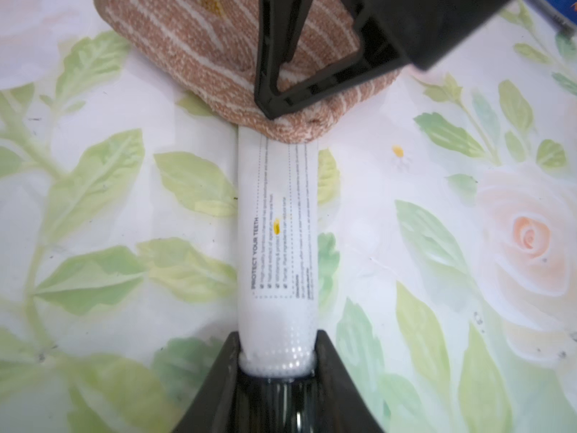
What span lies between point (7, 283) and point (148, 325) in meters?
0.053

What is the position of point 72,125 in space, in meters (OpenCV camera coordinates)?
(-0.103, -0.041, 0.111)

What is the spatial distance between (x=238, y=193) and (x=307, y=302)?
0.188 ft

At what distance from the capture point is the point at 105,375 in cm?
8.5

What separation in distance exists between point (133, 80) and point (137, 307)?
0.109 m

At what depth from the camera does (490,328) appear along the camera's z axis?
0.126m

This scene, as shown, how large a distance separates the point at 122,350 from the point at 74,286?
0.030 metres

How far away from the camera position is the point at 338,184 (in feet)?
0.440

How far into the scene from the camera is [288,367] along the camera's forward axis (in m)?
0.079

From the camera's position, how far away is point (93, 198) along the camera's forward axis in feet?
0.338

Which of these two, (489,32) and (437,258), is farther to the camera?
(489,32)

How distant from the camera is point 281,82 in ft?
0.426

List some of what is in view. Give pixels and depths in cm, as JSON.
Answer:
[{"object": "pale floral-printed counter", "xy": [90, 210], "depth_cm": 10.1}]

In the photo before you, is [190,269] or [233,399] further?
[190,269]

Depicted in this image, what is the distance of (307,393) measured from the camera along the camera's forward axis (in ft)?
0.255

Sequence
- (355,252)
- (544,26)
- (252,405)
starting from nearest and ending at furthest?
1. (252,405)
2. (355,252)
3. (544,26)

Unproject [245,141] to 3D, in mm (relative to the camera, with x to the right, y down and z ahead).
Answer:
(-23, -36, 123)

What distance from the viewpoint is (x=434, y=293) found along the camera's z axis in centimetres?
12.6
